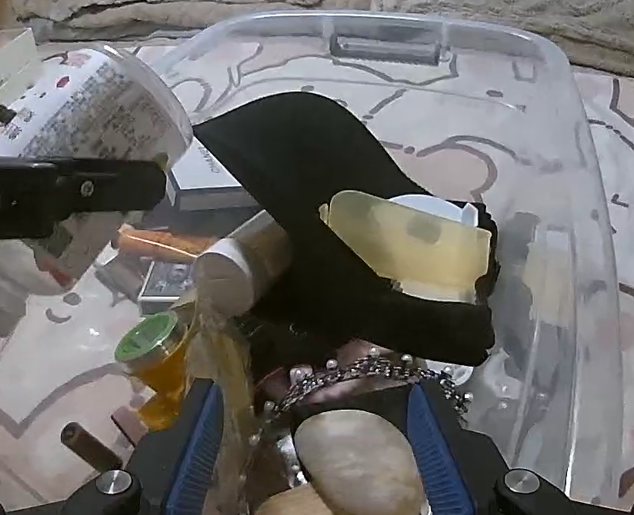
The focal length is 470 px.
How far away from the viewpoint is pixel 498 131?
546 mm

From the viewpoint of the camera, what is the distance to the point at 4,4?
0.98m

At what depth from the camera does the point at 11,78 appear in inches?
29.23

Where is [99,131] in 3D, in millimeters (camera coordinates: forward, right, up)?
(133, -67, 39)

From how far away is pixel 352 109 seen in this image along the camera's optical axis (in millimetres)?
597

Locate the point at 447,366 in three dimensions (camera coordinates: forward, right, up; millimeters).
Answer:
(267, 77, -64)

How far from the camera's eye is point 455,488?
0.08 meters

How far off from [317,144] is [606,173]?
1.134 ft

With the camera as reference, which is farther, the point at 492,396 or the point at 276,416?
the point at 492,396

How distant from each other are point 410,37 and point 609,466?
33.9 cm

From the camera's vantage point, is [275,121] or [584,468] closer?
[584,468]

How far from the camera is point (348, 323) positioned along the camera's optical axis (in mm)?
273

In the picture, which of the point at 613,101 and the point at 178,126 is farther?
the point at 613,101

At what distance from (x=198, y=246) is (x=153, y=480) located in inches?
13.68

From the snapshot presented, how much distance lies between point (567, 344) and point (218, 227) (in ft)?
1.03

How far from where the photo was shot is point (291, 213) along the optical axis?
0.899ft

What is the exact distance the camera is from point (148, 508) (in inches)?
2.74

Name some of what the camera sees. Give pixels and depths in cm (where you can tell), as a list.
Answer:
- green-capped bottle (151, 364): 25.4 cm
- container (582, 234): 40.0 cm
- jar (93, 107): 13.0 cm
- black pouch (297, 174)
